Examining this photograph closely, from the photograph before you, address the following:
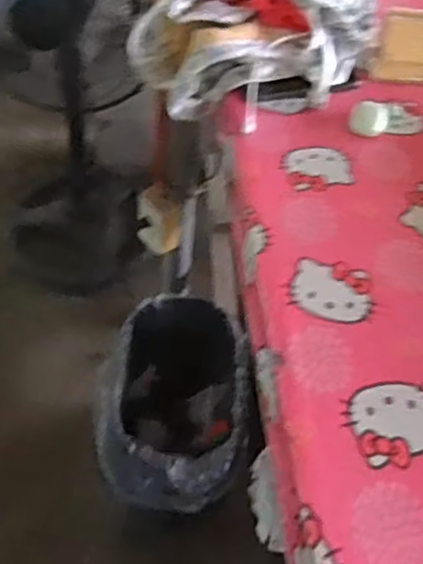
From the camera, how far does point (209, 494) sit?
114.2 centimetres

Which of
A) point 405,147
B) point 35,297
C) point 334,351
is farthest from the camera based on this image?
point 35,297

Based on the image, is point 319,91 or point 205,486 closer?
point 319,91

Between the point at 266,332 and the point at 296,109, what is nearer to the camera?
the point at 266,332

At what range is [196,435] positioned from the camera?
4.202ft

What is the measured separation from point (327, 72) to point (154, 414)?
757mm

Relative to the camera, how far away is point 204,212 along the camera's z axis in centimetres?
144.4

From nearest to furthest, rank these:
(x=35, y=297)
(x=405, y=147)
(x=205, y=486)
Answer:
(x=405, y=147), (x=205, y=486), (x=35, y=297)

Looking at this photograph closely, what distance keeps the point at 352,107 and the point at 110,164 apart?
3.513 feet

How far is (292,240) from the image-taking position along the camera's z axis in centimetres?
69.3

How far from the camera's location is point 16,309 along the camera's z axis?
1.626 m

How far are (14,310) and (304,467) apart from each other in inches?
47.60

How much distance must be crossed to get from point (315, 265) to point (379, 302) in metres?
0.074

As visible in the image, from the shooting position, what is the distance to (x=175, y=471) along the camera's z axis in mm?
1081

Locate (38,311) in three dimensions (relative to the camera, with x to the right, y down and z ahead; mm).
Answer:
(-421, 70, 1625)

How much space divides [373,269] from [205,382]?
2.204ft

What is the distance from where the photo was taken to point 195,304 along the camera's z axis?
129.4cm

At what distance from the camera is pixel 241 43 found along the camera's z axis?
802 millimetres

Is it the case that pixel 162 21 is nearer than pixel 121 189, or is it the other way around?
pixel 162 21

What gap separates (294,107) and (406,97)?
16.6cm

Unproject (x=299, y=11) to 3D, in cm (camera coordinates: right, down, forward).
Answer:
(11.0, -33.5, 77.5)

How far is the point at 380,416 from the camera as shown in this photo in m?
0.579

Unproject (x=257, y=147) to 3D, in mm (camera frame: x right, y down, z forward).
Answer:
(55, -161, 767)
